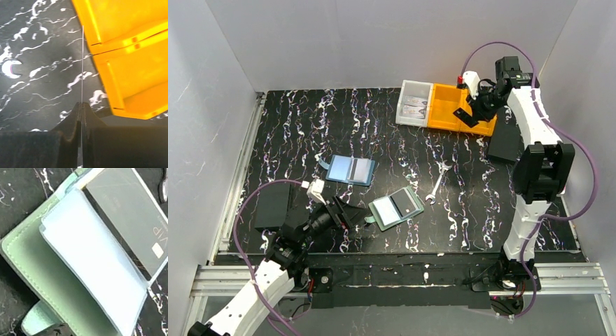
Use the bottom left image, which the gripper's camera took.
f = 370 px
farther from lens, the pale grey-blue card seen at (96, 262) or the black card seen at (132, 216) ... The black card
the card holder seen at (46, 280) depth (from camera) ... 21.7 cm
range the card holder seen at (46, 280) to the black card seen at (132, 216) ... 10.0 cm
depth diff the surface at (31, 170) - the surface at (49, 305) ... 5.4 cm
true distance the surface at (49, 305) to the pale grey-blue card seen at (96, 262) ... 4.7 cm
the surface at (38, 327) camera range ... 22.7 cm
